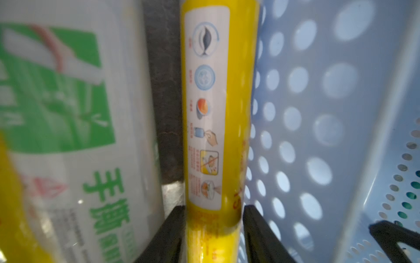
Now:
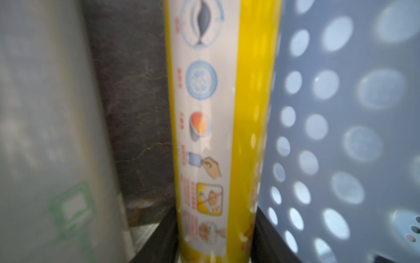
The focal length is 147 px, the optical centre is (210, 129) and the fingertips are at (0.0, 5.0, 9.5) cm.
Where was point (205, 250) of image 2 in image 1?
[205, 205]
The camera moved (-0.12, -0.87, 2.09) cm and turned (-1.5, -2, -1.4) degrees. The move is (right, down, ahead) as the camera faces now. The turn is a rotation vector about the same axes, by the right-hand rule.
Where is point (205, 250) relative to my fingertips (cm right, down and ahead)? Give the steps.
In image 1: (205, 205)
Lens distortion: small
Corrected for the turn = (205, 205) rotated by (1.5, 2, 1.4) degrees = (208, 200)
Disparity in y = 200 - 250 = -50 px
Pixels from centre = 200 - 129 = 71 px
Depth = (focal length * move down - pixels from centre * move ahead) / disparity = (147 * (-0.87) - 71 * 2.09) / (-50) = (-127.89 - 148.39) / (-50) = -276.28 / (-50) = 5.5 cm
Right of the camera ~ -0.2 cm
Down from the camera ~ 4.2 cm
Offset = (right, down, depth) - fingertips = (-0.2, 4.2, 5.5) - (0.0, 5.0, 9.5) = (-0.2, -0.8, -4.0) cm
Between the fingers? no
